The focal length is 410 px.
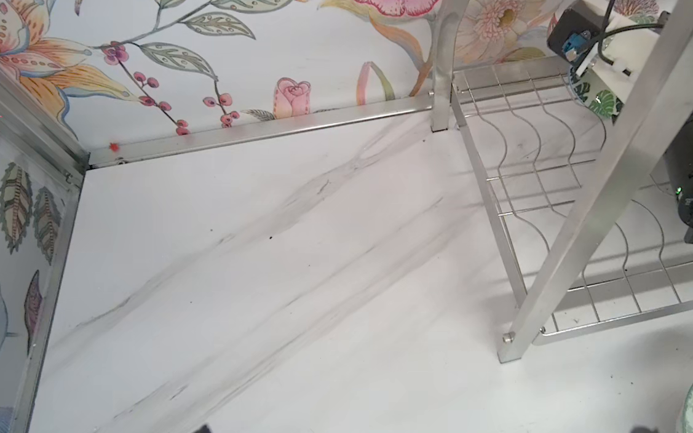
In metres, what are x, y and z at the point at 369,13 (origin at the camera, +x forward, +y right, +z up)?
(0.470, 0.029, 0.214)

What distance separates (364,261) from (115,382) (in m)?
0.242

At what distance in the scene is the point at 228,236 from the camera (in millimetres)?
471

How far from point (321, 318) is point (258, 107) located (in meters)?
0.281

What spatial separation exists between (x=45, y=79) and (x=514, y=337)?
535mm

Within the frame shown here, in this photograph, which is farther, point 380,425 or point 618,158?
point 380,425

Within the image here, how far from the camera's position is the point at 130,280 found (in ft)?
1.520

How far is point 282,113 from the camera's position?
1.867ft

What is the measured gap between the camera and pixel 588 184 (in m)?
0.161

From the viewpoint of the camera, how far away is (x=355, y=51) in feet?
1.660

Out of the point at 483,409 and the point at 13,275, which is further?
the point at 13,275

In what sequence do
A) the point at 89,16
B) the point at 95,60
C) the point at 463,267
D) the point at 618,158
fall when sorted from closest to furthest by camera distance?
the point at 618,158, the point at 463,267, the point at 89,16, the point at 95,60

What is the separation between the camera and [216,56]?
50.0 cm

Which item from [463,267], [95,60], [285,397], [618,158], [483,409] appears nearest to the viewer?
[618,158]

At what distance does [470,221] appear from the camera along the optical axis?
0.432m

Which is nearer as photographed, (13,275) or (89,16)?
(89,16)

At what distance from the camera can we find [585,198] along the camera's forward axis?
166 millimetres

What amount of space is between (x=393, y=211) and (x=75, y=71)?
36.4 centimetres

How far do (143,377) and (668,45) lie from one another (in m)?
0.447

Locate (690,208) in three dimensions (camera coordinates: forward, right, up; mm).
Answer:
(227, 218, 5)

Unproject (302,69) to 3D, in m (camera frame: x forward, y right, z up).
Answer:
(0.521, -0.049, 0.166)

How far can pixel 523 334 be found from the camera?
295 millimetres

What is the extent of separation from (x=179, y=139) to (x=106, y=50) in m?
0.122
